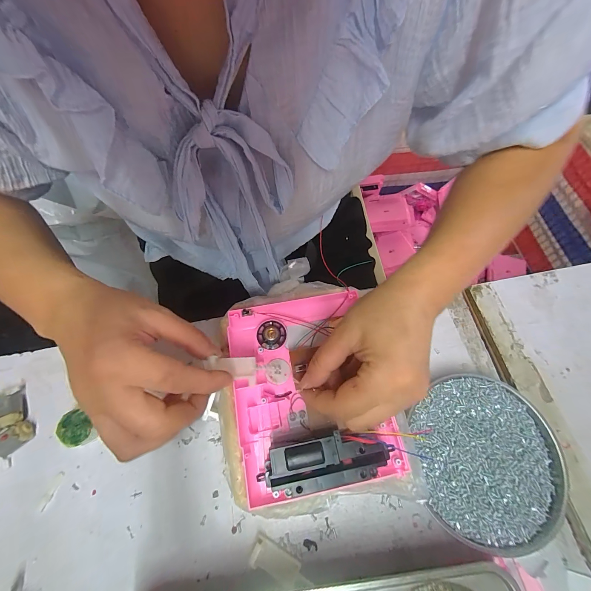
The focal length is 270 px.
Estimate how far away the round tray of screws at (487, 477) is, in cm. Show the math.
Edge pixels: (485, 376), (486, 552)
Real size ≈ 15.8 cm
Size in the image = sqrt((486 - 485)^2 + (552 - 376)^2) = 176 px
Depth = focal length * real size / size in the image = 270 * 15.8 / 176 = 24.2 cm
